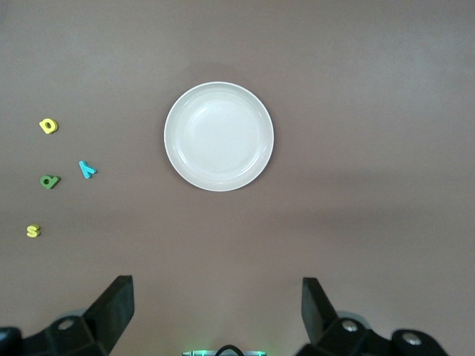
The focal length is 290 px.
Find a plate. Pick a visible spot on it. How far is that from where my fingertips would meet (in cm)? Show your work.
Where the fingertips would meet: pixel (220, 283), depth ≈ 16.4 cm
Plate: pixel (218, 135), depth ≈ 53.9 cm
Ahead = object depth − fingertip depth = 53.9 − 16.4 = 37.5 cm
Right of the fingertips ≈ -2.8 cm
Down from the fingertips ≈ -14.2 cm
Distance = √(ahead² + right² + down²) = √(37.5² + (-2.8)² + (-14.2)²) = 40.2 cm
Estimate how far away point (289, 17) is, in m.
0.49
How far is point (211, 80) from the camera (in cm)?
51.8
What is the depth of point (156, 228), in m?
0.58
